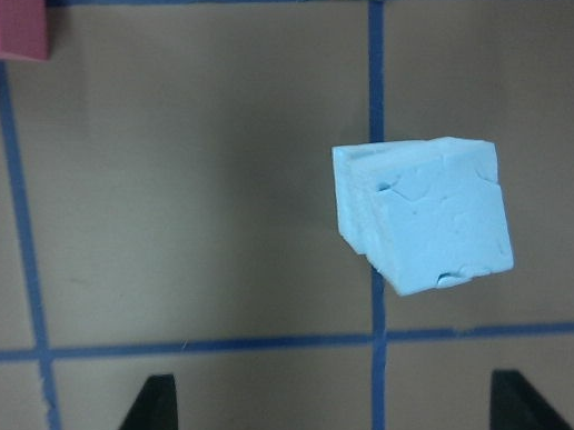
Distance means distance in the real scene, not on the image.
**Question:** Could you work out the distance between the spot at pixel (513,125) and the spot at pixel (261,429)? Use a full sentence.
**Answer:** The distance separating the spot at pixel (513,125) and the spot at pixel (261,429) is roughly 0.28m.

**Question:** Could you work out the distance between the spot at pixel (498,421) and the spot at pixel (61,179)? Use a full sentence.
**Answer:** The distance separating the spot at pixel (498,421) and the spot at pixel (61,179) is roughly 0.30m.

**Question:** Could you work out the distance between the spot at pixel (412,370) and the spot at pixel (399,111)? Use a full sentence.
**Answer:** The distance separating the spot at pixel (412,370) and the spot at pixel (399,111) is roughly 0.19m.

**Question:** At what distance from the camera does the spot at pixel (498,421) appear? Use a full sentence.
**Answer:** Measured from the camera, the spot at pixel (498,421) is 0.14m away.

